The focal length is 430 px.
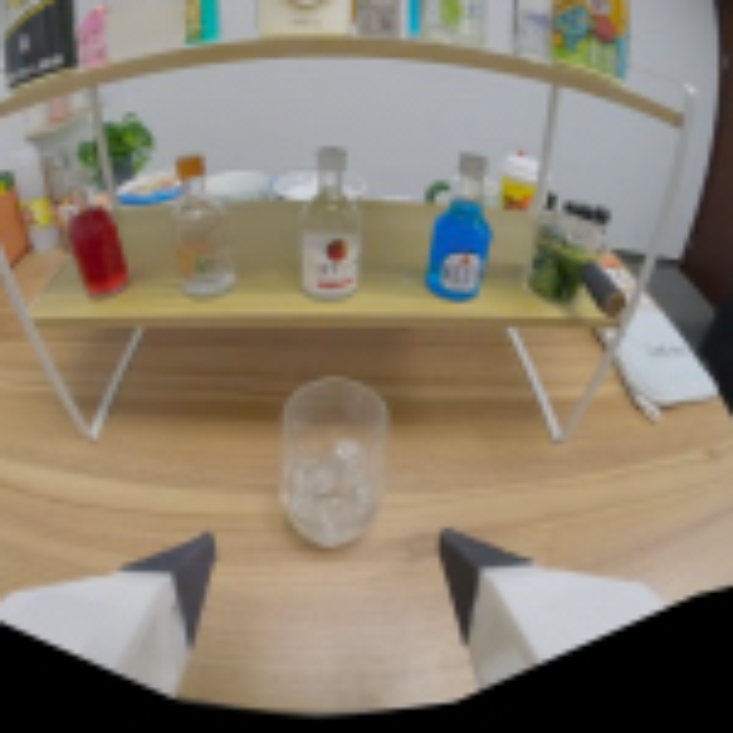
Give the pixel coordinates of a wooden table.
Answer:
[65, 481]

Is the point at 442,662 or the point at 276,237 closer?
the point at 442,662

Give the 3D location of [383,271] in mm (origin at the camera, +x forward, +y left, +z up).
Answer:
(317, -14, 71)

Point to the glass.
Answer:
(334, 461)

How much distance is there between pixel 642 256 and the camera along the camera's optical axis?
2388mm

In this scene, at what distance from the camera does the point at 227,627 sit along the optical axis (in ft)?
0.852

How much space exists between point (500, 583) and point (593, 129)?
8.211 ft

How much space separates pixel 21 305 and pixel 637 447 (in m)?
0.603

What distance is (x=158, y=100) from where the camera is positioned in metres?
1.571

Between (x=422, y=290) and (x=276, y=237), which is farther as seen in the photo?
(x=276, y=237)

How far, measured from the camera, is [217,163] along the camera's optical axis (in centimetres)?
184.9

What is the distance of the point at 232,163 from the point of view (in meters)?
1.861

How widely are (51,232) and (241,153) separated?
4.767 ft

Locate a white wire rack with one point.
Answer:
(320, 178)

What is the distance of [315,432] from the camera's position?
0.300 m

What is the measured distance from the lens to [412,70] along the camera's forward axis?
63.69 inches

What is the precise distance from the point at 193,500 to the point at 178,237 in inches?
8.73

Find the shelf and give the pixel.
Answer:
(295,295)

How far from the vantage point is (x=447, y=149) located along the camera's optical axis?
74.96 inches

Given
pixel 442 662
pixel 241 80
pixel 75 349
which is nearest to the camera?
pixel 442 662

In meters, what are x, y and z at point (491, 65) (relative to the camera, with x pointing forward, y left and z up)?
(0.171, -0.069, 0.150)
